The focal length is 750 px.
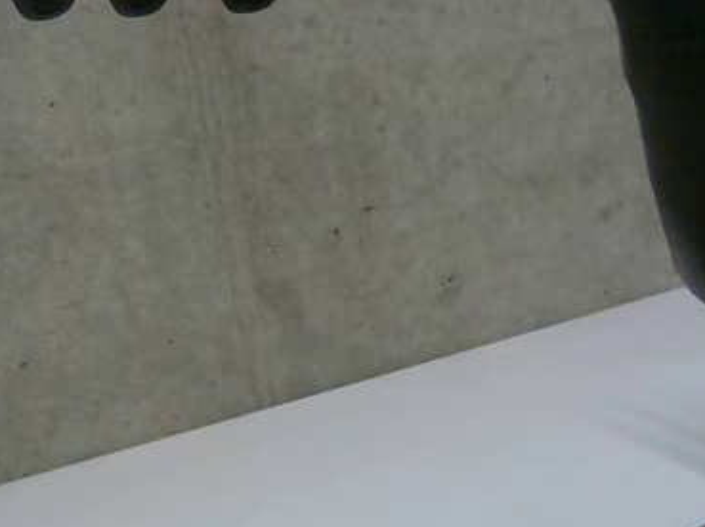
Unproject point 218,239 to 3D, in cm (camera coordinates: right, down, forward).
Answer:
(-12.4, -2.2, 68.7)

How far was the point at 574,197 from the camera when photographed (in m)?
0.831

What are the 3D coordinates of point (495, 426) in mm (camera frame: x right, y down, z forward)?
(113, 131, 624)

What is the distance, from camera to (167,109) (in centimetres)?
65.3

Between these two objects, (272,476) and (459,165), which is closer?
(272,476)

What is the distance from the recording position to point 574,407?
0.638 metres

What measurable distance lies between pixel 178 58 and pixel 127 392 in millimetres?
307

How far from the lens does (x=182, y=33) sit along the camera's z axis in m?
0.649

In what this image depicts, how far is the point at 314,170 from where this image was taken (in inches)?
28.11

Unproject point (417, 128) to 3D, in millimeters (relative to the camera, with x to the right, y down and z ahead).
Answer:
(63, -134, 750)

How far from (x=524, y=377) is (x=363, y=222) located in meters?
0.207

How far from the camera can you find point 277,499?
1.811 ft

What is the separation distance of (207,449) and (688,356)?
43.7cm

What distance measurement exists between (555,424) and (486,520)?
0.466 ft

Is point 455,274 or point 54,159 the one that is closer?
point 54,159

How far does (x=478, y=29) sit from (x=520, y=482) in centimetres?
44.7

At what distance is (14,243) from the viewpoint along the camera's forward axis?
617 mm

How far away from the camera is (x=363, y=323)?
754 mm

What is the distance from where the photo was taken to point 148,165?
2.142 ft

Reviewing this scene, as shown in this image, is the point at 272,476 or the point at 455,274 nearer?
the point at 272,476

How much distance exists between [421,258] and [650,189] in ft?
0.948
